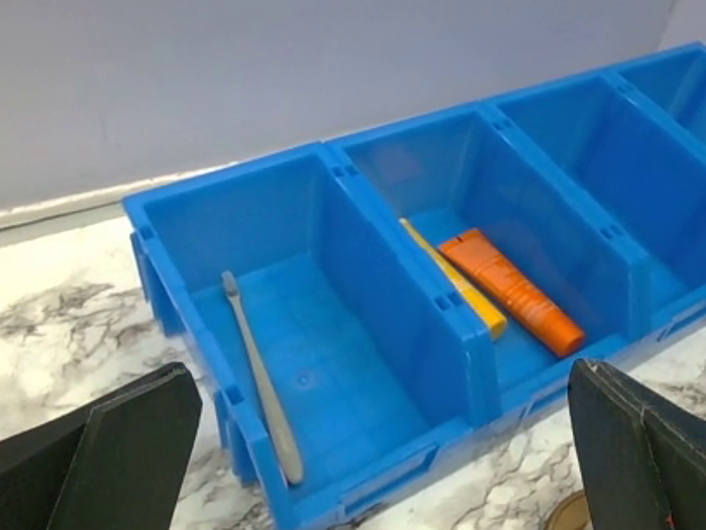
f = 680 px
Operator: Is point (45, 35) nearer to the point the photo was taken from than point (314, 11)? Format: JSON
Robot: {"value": true}
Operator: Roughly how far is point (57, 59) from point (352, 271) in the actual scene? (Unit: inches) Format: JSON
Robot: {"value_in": 10.6}
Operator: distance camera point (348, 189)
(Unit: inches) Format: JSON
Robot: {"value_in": 19.4}
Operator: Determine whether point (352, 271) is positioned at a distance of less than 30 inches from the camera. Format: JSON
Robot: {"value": true}
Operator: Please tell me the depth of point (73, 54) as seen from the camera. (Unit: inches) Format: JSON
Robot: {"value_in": 21.0}
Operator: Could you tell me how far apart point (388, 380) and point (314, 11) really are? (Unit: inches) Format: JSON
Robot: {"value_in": 12.6}
